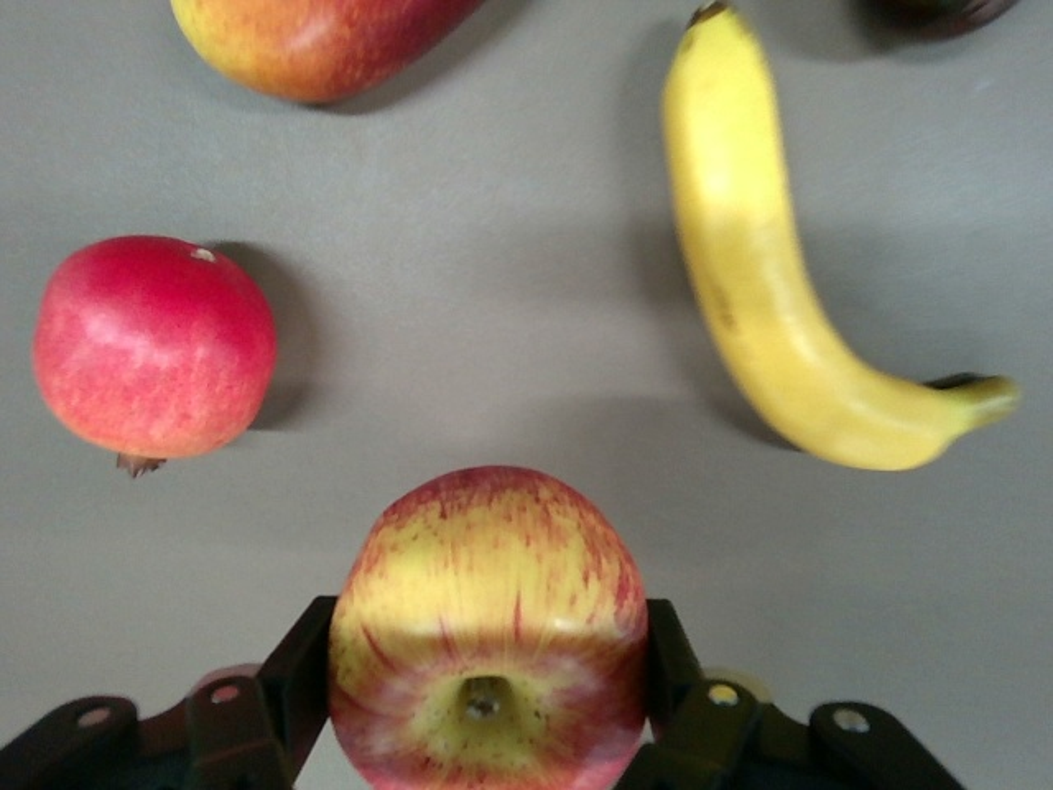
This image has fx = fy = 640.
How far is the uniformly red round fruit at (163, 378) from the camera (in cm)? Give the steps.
Physical span ≈ 7.6 cm
Edges: (122, 237), (186, 456)
Span in pixels = sqrt((186 - 122)^2 + (456 - 237)^2) = 228 px
Depth = focal length * physical span / span in pixels = 640 * 7.6 / 228 = 21.3 cm
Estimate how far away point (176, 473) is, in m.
0.29
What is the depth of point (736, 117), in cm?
20.7
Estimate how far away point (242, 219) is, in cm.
25.5
